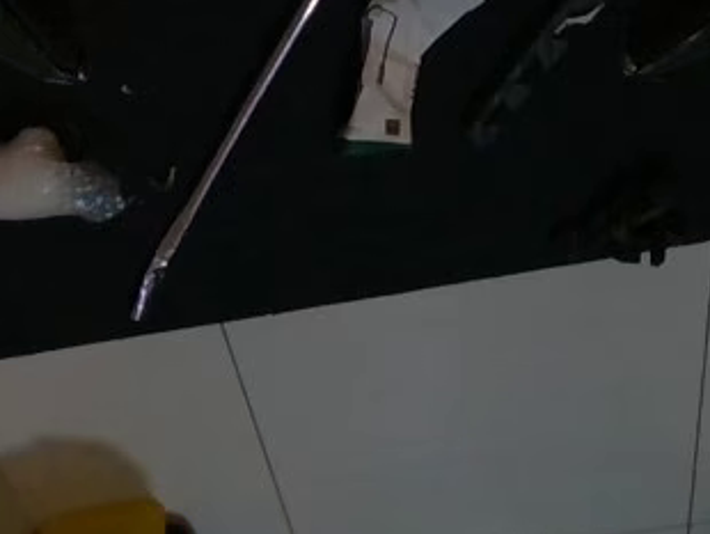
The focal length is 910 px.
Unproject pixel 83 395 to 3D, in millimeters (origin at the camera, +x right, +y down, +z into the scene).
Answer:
(-271, 126, 902)

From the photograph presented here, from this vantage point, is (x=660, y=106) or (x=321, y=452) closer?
(x=660, y=106)

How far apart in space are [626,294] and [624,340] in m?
0.060

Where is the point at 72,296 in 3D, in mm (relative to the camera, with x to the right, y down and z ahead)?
(-256, 26, 809)

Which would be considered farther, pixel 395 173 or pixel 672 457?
pixel 672 457

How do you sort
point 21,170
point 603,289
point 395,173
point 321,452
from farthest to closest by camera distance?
point 321,452 > point 603,289 > point 395,173 > point 21,170

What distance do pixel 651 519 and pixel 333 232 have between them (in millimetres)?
576

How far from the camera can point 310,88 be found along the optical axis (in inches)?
26.85

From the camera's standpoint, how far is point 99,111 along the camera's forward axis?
67.8cm

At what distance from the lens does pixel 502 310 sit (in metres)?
0.874

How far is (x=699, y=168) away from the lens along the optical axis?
77.6 cm

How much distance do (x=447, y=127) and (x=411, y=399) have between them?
33.2 centimetres

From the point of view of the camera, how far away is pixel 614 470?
1041 mm

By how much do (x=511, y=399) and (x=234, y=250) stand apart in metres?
0.345

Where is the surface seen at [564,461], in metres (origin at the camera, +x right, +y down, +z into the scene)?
(0.223, 0.206, 1.026)

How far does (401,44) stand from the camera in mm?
645

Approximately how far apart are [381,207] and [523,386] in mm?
284

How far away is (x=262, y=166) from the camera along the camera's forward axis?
2.381 ft

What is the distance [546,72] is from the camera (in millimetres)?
694

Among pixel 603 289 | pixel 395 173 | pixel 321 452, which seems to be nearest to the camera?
pixel 395 173

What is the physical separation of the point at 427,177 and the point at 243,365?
27.7cm

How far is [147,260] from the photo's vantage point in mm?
787
